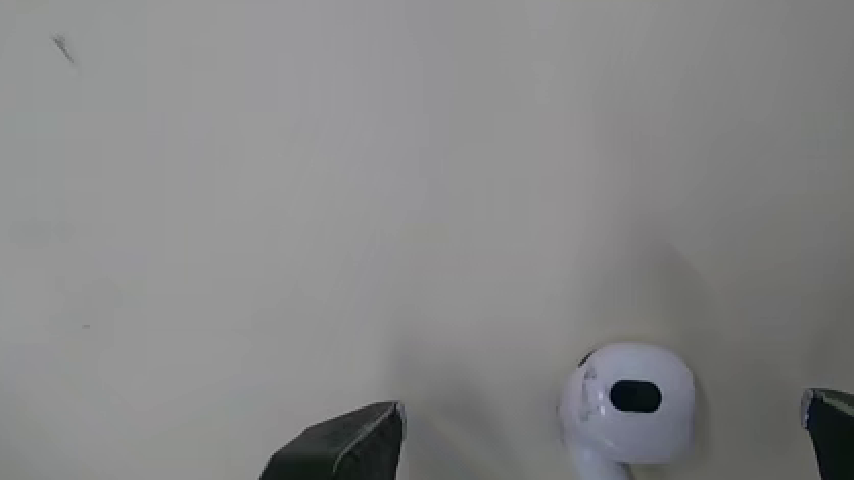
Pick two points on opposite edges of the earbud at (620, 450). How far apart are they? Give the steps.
Actual span ≈ 1.5 cm
Edges: (568, 450), (685, 450)
Span in the image = 685 − 568 = 117 px
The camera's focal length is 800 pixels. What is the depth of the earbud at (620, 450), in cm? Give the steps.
Depth = focal length × actual span / span in the image = 800 × 1.5 / 117 = 10.3 cm
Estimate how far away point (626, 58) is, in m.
0.094
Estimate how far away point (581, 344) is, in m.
0.103
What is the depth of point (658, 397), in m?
0.101
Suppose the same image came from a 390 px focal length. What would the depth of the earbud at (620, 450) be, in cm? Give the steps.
Depth = focal length × actual span / span in the image = 390 × 1.5 / 117 = 5.0 cm
